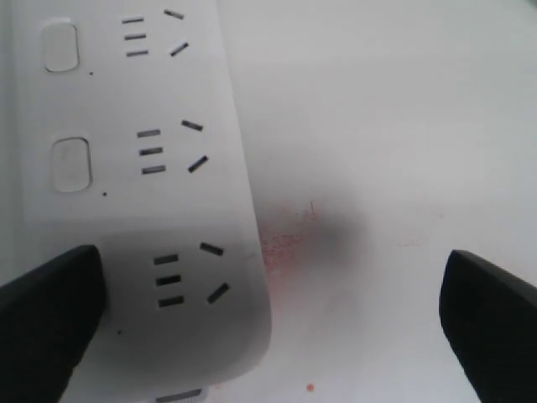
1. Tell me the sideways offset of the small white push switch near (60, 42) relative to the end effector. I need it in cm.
left 6.9 cm
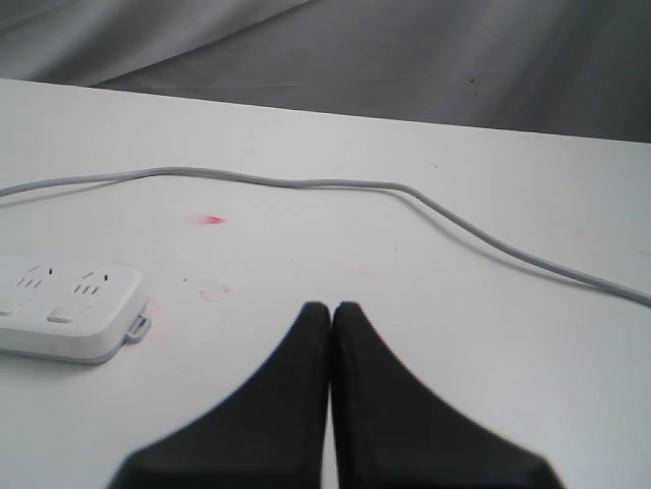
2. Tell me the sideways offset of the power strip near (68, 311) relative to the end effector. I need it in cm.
left 16.7 cm
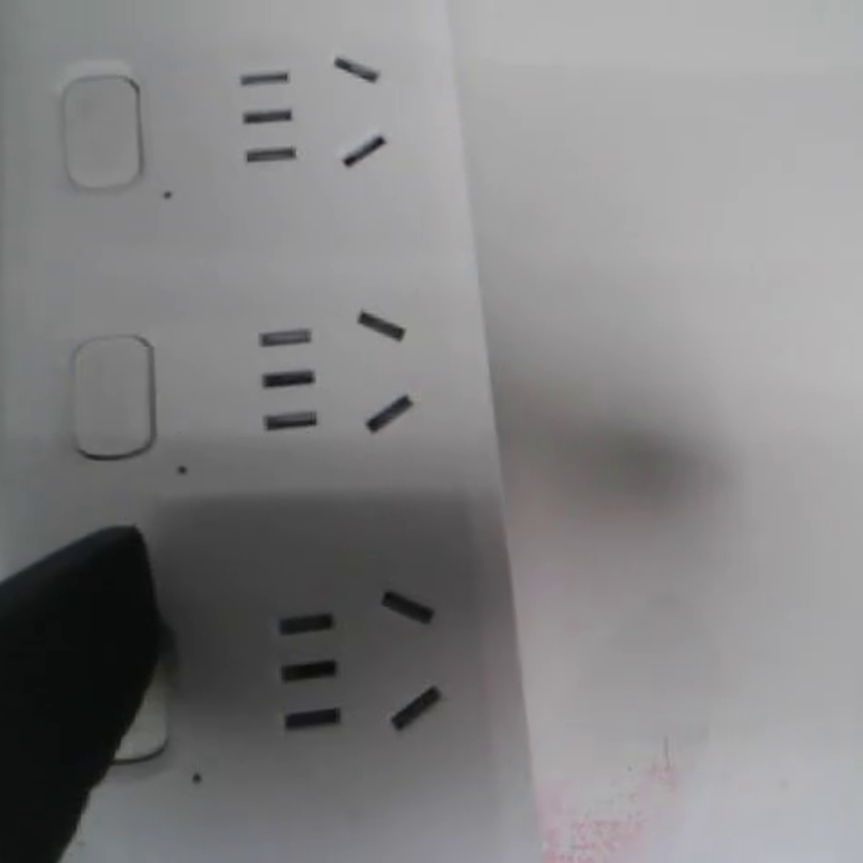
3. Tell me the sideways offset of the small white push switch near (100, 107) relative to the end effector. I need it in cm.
left 6.0 cm
